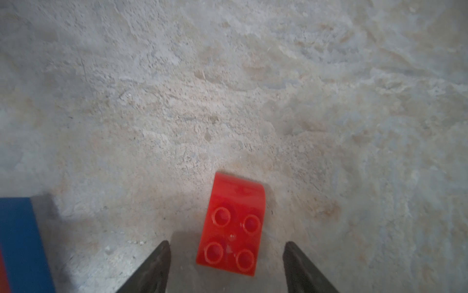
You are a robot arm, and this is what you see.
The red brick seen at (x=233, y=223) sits 0.015 meters from the gripper's fingertips.
